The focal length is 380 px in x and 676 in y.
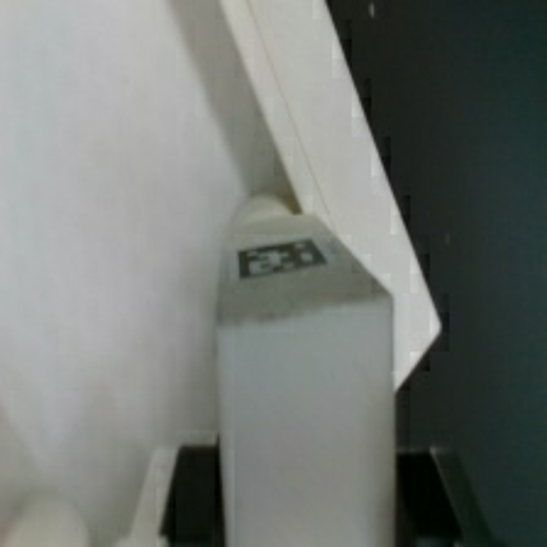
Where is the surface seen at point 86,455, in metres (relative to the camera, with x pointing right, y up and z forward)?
(-0.078, -0.043, 0.159)

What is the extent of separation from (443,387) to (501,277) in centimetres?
3.8

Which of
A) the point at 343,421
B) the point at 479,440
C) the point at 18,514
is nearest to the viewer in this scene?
the point at 343,421

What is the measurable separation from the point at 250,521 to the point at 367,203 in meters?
0.084

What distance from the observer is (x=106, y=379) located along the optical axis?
6.16 inches

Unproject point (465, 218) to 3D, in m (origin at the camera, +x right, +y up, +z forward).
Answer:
(0.082, 0.012, 0.168)

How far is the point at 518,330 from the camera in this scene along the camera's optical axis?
177mm

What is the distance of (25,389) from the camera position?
15.4 centimetres

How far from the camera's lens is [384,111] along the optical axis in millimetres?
159

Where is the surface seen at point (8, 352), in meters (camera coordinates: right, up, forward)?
(-0.105, -0.018, 0.151)

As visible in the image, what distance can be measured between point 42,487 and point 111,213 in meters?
0.071

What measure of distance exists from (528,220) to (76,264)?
19.1 centimetres

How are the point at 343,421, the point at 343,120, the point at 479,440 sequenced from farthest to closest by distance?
the point at 479,440
the point at 343,120
the point at 343,421

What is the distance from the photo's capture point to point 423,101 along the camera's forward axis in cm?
16.0

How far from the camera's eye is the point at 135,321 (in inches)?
6.11

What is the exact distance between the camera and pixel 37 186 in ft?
0.478

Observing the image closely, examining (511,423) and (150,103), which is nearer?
(150,103)

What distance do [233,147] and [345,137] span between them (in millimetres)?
46

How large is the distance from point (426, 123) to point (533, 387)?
9.0cm

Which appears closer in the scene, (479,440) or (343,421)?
(343,421)

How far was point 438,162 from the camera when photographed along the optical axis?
0.164 metres

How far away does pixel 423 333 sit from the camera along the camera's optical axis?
141 millimetres

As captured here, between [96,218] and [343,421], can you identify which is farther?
[96,218]
